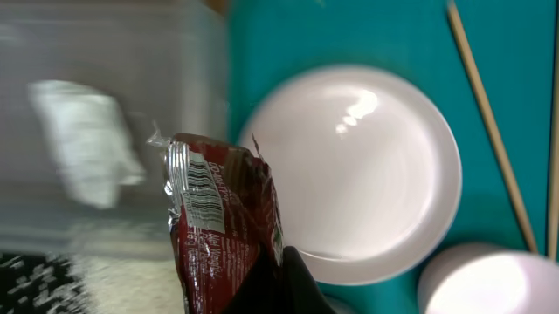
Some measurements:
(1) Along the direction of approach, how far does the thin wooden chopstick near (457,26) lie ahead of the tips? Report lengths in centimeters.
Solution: 18.3
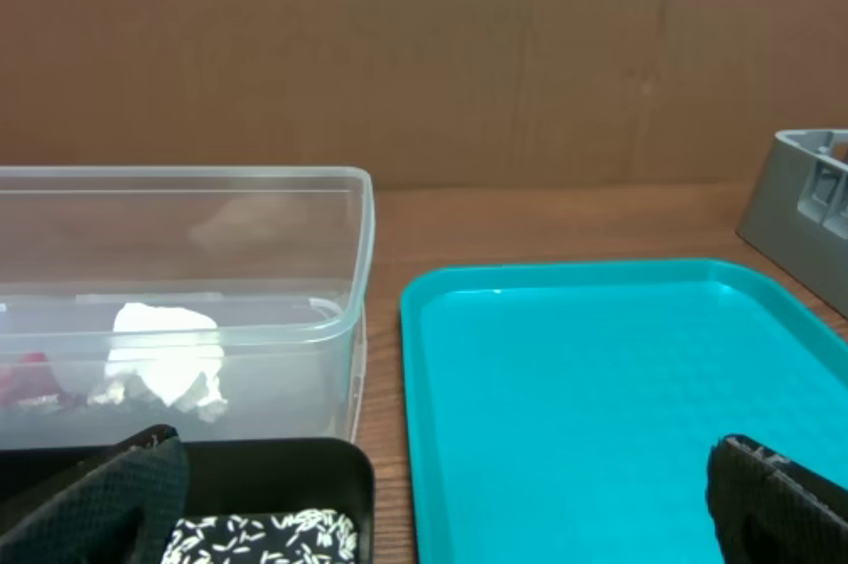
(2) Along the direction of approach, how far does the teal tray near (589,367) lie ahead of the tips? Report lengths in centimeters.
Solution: 22.5
